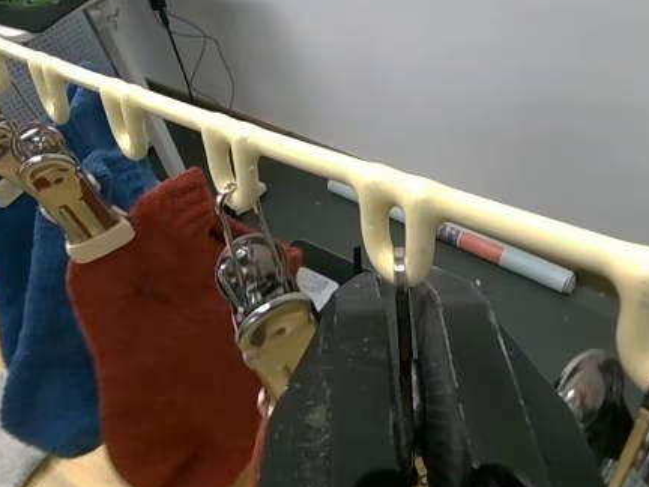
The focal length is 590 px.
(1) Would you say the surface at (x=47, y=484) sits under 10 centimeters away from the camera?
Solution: No.
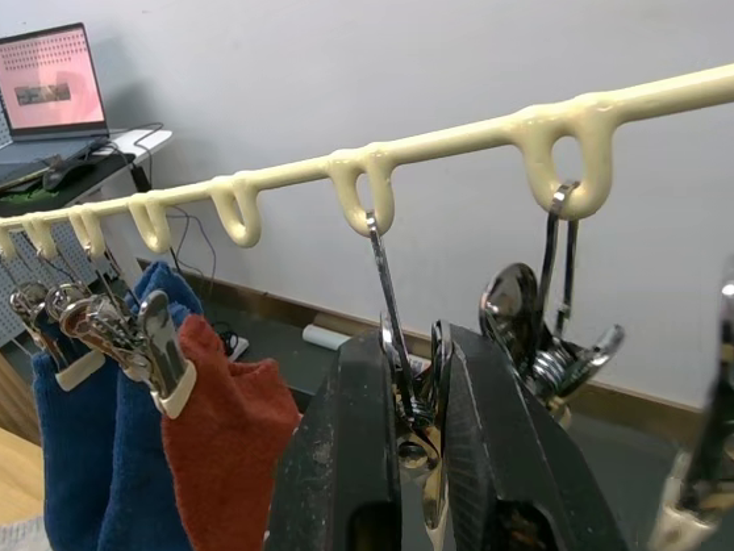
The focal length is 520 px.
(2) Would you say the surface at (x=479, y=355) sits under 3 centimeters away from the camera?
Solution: No.
